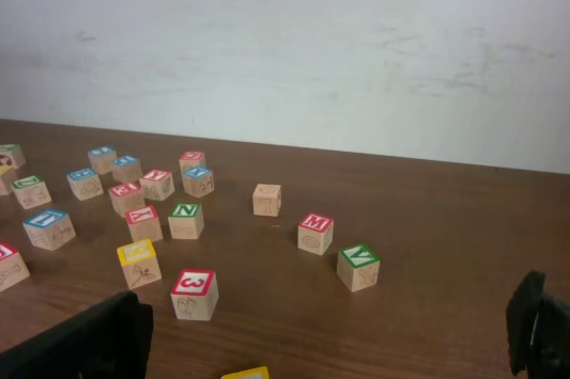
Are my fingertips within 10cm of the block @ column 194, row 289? no
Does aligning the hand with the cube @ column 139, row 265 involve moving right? no
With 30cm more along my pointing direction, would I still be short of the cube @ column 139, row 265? no
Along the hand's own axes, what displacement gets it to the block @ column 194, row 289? left 9.9cm, down 12.8cm and forward 15.5cm
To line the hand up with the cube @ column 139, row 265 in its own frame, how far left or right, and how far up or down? left 16.1cm and down 13.0cm
